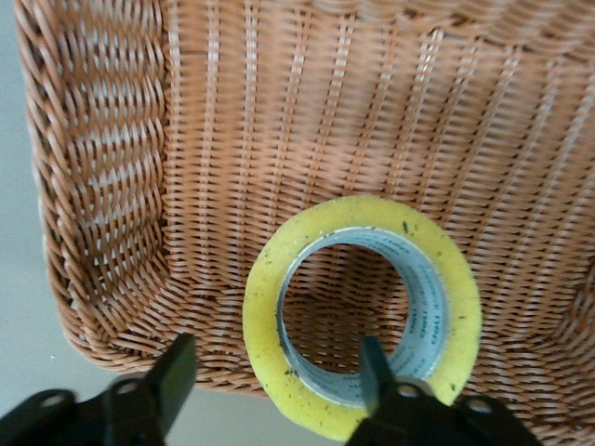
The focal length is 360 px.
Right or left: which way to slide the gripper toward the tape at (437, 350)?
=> Right, I think.
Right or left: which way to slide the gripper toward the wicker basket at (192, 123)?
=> Left, I think.
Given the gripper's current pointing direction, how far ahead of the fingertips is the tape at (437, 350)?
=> Around 8 millimetres forward.
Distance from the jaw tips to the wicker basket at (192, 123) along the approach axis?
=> Roughly 52 millimetres.
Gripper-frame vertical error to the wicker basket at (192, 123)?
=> Move the gripper 118 millimetres up.
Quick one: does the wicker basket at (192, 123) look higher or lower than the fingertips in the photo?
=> In the photo, the wicker basket at (192, 123) appears higher than the fingertips.
